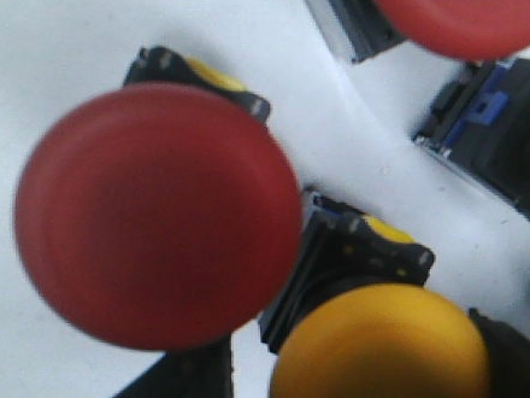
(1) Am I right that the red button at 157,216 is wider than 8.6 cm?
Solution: no
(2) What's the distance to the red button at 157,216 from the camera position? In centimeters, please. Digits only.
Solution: 8.0
